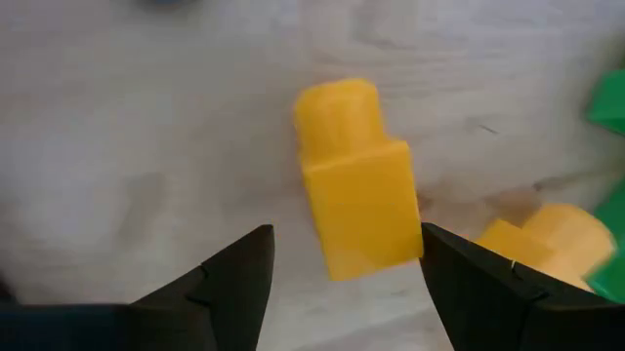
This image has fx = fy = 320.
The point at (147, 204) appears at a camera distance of one hundred twenty millimetres.
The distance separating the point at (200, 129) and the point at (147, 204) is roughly thirty-six millimetres.
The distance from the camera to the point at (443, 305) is eighty-eight millimetres.
